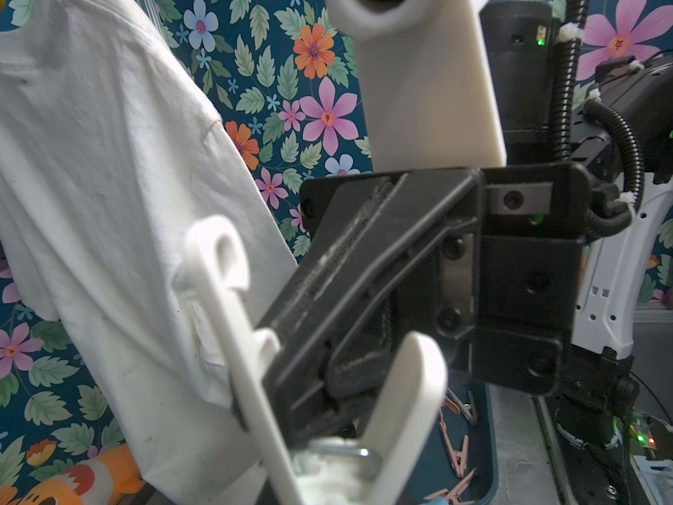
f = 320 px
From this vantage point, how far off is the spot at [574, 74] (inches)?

The photo places the spot at [574, 74] at a depth of 5.5 inches.

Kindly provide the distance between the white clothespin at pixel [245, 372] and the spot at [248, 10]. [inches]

The actual distance between the white clothespin at pixel [245, 372] and the spot at [248, 10] is close to 29.8 inches.

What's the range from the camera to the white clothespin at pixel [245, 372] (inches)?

The photo places the white clothespin at pixel [245, 372] at a depth of 2.3 inches.

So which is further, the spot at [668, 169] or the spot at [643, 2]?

Between the spot at [668, 169] and the spot at [643, 2], the object deeper in the scene is the spot at [643, 2].

